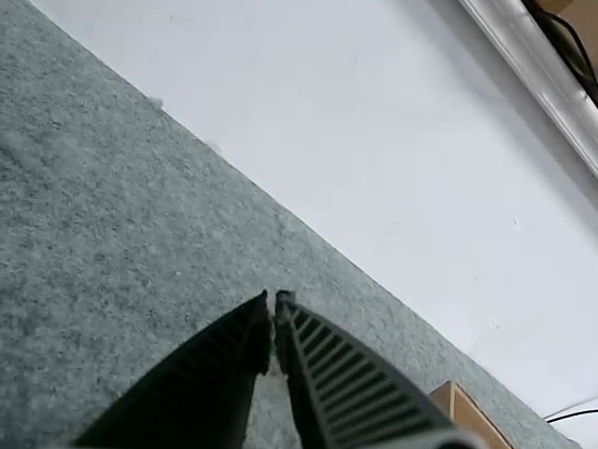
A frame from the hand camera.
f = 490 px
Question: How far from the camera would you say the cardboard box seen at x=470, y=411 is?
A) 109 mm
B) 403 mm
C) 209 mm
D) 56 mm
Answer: B

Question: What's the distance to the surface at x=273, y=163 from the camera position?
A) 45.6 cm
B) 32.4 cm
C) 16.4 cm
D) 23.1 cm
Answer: A

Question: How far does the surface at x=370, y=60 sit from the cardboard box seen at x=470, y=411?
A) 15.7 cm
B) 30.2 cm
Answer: B

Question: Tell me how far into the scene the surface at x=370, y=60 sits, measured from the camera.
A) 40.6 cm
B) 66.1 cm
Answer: A

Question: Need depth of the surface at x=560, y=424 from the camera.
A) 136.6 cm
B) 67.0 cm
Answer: B

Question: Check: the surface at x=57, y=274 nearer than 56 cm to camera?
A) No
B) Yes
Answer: B

